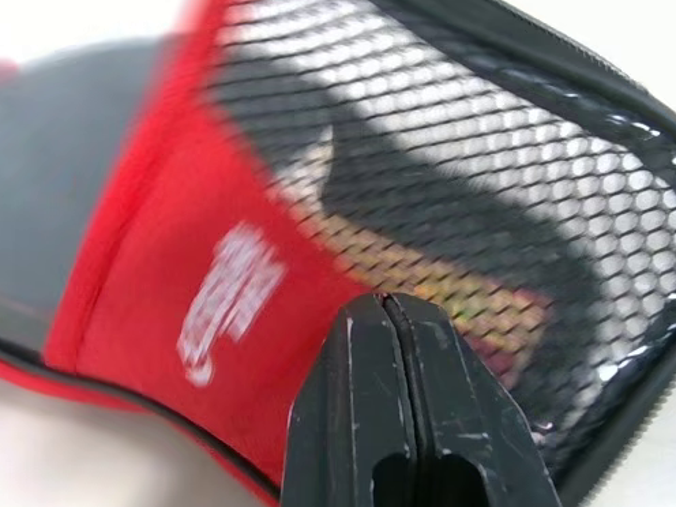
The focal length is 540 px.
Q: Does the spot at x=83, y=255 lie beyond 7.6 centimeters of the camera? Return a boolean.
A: True
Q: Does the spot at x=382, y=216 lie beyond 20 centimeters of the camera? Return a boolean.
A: False
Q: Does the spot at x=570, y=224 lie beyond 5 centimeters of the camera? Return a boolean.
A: True
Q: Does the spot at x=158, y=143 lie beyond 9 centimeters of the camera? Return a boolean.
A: True
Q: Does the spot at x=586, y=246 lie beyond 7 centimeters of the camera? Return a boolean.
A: True
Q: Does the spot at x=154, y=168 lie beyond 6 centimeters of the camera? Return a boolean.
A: True
